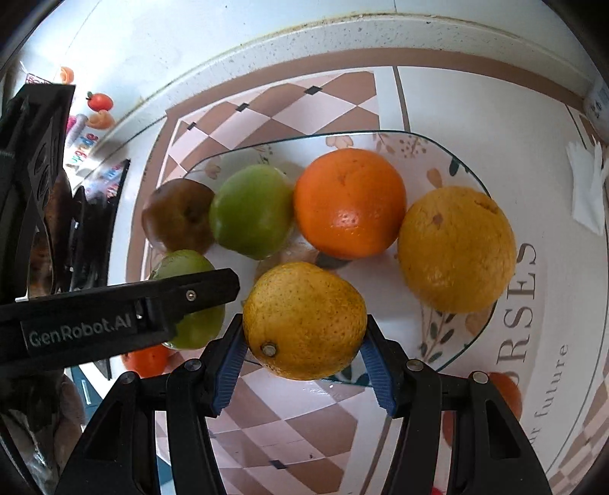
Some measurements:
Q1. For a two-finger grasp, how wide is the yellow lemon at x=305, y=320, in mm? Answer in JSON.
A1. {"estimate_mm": 53}

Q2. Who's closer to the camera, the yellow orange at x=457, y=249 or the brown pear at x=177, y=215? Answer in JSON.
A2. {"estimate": "yellow orange"}

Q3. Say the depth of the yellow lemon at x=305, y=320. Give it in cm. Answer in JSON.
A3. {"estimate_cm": 8.5}

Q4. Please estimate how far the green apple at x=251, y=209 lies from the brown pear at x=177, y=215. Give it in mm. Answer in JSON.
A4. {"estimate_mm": 58}

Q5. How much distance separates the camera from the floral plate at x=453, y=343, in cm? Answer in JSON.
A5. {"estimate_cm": 10.6}

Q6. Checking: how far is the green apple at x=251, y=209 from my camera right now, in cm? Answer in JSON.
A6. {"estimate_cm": 12.6}

